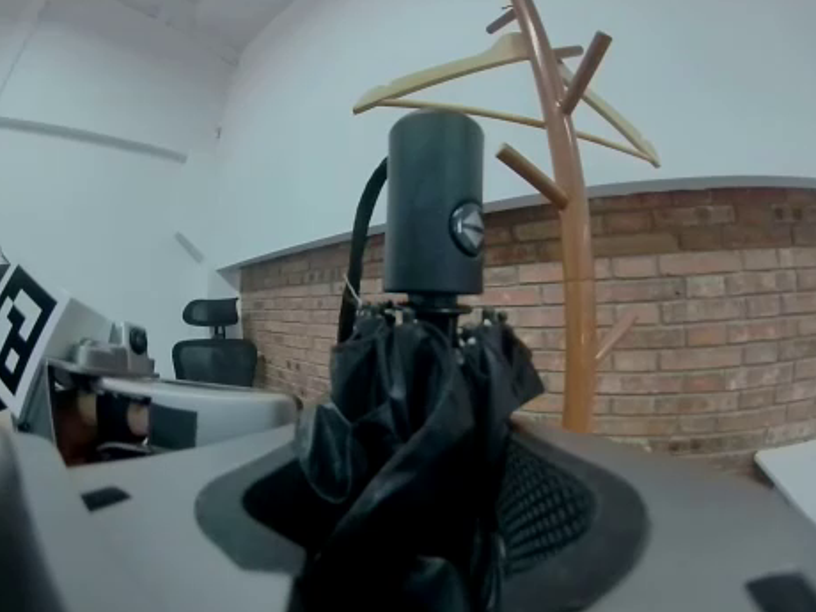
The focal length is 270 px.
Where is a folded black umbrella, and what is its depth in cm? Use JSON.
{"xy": [415, 421], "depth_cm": 7.6}
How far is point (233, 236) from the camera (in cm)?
124.5
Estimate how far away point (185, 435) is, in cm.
9.9
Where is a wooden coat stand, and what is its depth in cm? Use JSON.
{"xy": [577, 263], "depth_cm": 24.6}
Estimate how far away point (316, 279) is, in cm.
110.7
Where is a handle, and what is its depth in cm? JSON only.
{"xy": [433, 220], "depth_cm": 9.3}
